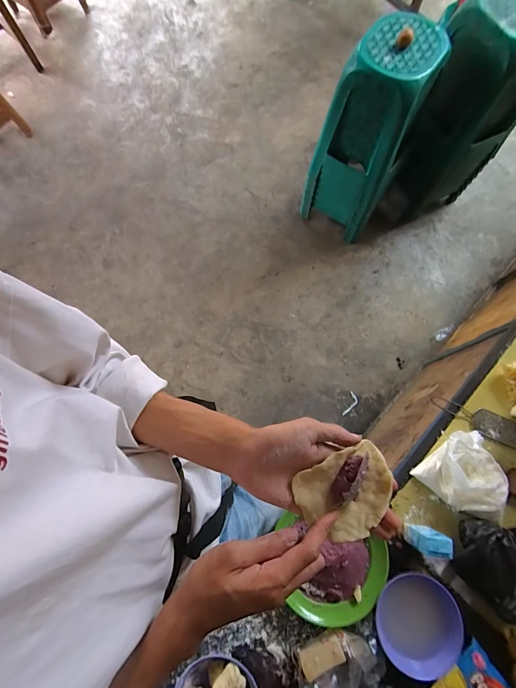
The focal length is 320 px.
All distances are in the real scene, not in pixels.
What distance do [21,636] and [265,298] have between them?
1.48 m

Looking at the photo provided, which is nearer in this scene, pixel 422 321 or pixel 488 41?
pixel 488 41

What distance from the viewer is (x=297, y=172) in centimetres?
176.4

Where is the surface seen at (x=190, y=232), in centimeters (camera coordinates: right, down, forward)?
(-35.4, -58.7, 168.7)

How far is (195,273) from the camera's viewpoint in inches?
64.84

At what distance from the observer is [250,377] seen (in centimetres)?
153.5

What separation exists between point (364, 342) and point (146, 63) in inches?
90.60

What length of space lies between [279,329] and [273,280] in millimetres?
289

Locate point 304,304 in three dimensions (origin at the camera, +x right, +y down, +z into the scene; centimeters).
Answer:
(22.8, -19.3, 157.3)

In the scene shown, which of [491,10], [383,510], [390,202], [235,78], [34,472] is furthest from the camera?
[235,78]

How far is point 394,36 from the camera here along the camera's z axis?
1.02m

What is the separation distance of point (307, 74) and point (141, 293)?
1.83 m

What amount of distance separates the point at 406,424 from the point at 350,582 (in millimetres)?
516

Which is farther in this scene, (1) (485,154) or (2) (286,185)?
(2) (286,185)

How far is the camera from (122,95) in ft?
6.67

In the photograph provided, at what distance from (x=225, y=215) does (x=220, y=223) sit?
6.6 cm

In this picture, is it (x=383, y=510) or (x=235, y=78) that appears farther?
(x=235, y=78)

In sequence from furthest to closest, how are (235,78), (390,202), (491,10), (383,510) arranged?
(235,78) → (390,202) → (491,10) → (383,510)

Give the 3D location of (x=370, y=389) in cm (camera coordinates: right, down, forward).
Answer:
(52.3, 20.9, 150.4)

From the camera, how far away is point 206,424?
1.093 ft

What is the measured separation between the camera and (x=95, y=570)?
0.26m

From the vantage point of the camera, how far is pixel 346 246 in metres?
1.65

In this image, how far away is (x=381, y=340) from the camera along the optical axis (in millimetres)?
1549
